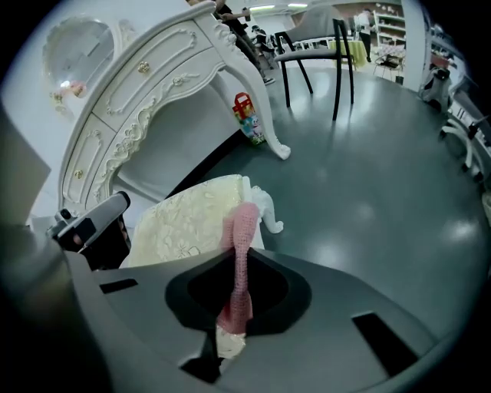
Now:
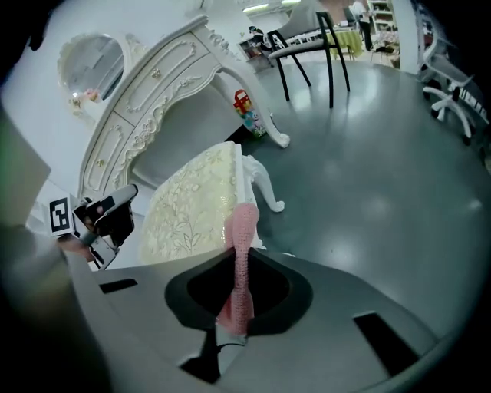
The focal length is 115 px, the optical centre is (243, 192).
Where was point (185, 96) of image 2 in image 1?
[178, 97]
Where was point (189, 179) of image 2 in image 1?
[183, 228]
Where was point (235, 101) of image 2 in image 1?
[234, 105]
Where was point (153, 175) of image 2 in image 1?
[141, 179]
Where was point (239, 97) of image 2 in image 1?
[240, 100]
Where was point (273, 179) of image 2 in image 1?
[271, 195]
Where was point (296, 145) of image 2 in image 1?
[296, 157]
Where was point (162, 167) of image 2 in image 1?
[150, 172]
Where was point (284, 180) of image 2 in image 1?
[283, 197]
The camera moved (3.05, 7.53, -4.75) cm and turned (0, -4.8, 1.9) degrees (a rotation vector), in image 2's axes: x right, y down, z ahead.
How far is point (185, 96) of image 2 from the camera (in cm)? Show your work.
Same point in image 1: (178, 97)
Lens distortion: too large to triangulate
Estimated depth ≈ 32.5 cm
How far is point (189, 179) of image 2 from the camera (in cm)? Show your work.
Same point in image 1: (183, 228)
Lens distortion: too large to triangulate
Estimated depth ≈ 20.0 cm
